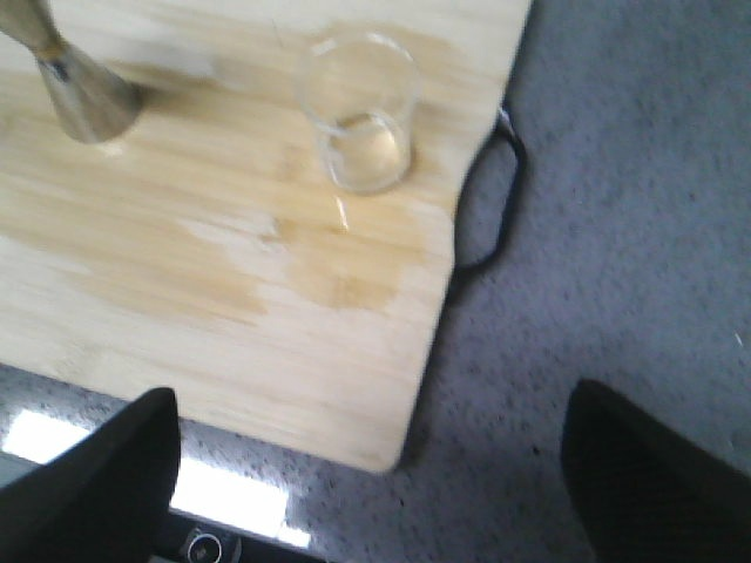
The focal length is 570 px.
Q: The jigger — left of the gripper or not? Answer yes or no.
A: yes
